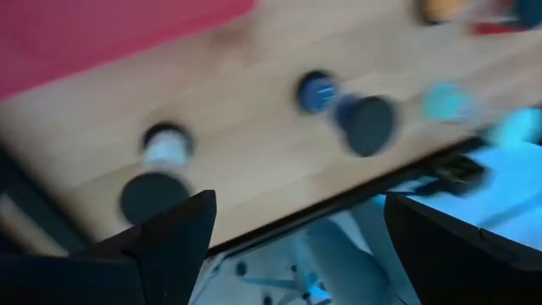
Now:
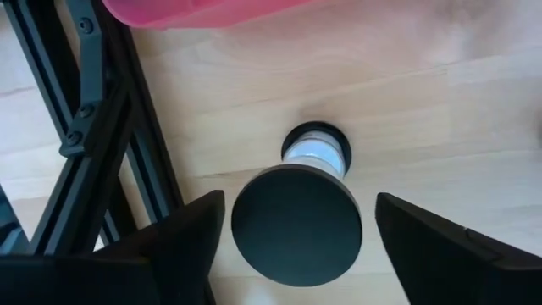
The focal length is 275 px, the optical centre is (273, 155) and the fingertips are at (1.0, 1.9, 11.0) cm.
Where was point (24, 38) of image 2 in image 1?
out of view
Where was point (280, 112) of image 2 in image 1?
[132, 122]
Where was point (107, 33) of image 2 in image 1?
out of view
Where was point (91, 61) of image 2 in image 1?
out of view
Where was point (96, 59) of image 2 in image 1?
out of view
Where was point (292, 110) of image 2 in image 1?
[141, 118]
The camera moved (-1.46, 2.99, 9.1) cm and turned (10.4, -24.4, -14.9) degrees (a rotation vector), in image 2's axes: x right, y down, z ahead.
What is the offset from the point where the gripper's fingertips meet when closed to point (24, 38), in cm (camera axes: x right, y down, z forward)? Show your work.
In image 1: out of view, so can't triangulate
Depth ≈ 19.3 cm
Right of the camera ≈ -17.7 cm
Down from the camera ≈ -8.3 cm
Offset = (right, down, depth) − fingertips = (-17.7, -8.3, 19.3) − (1.0, 1.9, 11.0) = (-18.7, -10.2, 8.3) cm
If I closed now, would that point be between the fingertips? no
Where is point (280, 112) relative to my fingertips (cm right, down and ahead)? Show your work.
In image 1: (132, 122)
Lens distortion: small
Without the rotation = (132, 122) rotated by (-10.4, 24.4, 14.9) degrees = (265, 156)
Disparity in y = 156 − 112 = 44 px
Pixels from centre = 156 − 155 = 1 px
Depth = (focal length × move down − pixels from centre × move ahead) / disparity = (275 × 2.99 − 1 × 9.1) / 44 = (822.25 − 9.1) / 44 = 813.15 / 44 = 18.5 cm
Right of the camera = (x − centre x) × depth / focal length = (280 − 273) × 18.5 / 275 = 0.5 cm
Down from the camera = (y − centre y) × depth / focal length = (112 − 155) × 18.5 / 275 = -2.9 cm
Offset = (right, down, depth) − fingertips = (0.5, -2.9, 18.5) − (1.0, 1.9, 11.0) = (-0.5, -4.8, 7.5) cm
If I closed now, would that point be between the fingertips? no
